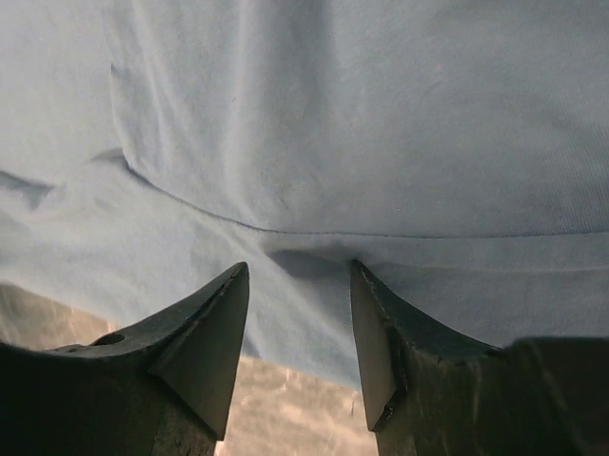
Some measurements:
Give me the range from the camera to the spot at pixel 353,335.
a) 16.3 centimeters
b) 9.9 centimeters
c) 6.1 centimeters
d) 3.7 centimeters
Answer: a) 16.3 centimeters
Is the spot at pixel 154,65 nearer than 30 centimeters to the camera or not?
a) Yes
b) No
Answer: a) Yes
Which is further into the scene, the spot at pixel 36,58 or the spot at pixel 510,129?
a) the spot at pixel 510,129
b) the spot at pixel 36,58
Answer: b) the spot at pixel 36,58
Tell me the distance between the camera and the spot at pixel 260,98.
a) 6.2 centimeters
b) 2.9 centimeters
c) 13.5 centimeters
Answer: c) 13.5 centimeters
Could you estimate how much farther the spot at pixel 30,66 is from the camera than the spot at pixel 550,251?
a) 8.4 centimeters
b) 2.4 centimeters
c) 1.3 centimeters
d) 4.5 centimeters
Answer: a) 8.4 centimeters
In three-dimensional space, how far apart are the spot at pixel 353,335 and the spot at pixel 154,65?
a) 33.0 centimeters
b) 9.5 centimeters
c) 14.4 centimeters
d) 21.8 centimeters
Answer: c) 14.4 centimeters
